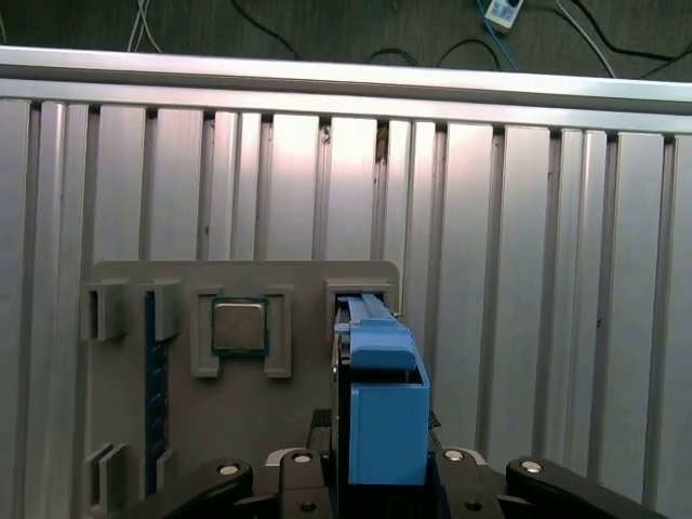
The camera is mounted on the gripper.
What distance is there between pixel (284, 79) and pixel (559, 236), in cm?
21.9
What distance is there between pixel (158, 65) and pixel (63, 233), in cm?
13.3
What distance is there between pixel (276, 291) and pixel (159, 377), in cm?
9.3
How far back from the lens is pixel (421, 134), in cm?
29.6
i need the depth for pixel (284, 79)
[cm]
29.4
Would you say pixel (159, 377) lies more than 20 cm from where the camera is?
Yes.
